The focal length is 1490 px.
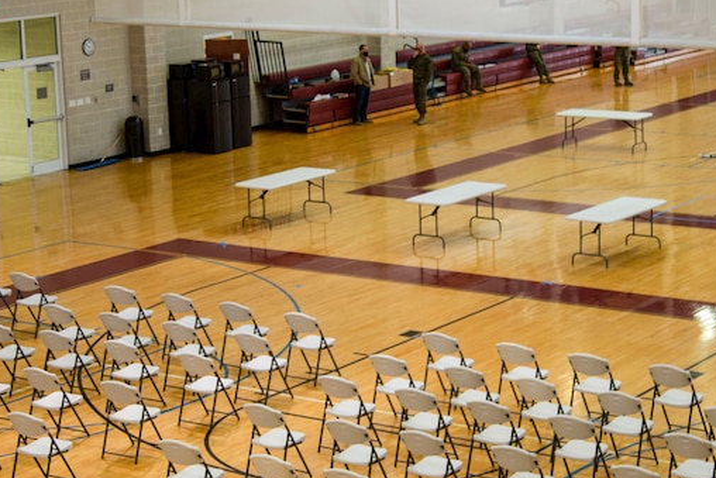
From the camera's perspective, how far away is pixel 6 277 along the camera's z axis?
19.8 meters

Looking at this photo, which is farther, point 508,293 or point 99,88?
point 99,88

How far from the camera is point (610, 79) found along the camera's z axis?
35.9m

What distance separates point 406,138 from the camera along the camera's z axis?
95.1 ft

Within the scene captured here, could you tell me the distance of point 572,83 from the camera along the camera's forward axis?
35803 millimetres

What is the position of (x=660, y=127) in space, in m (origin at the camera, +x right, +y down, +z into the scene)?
(5.89, -2.17, 29.05)

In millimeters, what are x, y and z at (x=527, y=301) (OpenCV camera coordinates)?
(2029, 740, 17768)

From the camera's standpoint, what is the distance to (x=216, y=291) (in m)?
18.9

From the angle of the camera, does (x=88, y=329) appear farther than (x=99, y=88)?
No

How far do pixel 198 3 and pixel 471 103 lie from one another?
51.8ft

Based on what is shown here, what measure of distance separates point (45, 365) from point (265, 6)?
5.04 m

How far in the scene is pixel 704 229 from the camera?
20.8 meters

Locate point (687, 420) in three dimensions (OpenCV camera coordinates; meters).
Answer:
(3.06, 1.69, 13.75)

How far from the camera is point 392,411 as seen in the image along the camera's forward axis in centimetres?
1370

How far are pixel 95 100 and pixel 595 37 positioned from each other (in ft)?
47.9

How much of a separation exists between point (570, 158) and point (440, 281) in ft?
26.7

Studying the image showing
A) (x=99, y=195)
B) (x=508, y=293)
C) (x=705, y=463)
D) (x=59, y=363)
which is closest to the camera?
(x=705, y=463)

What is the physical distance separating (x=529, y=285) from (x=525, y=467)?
284 inches

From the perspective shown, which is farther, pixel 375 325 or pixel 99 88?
pixel 99 88

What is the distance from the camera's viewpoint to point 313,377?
15512 millimetres

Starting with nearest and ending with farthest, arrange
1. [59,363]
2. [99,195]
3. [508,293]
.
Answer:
[59,363]
[508,293]
[99,195]

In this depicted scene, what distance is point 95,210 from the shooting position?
23892 millimetres

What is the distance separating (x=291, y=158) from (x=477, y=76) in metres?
8.46
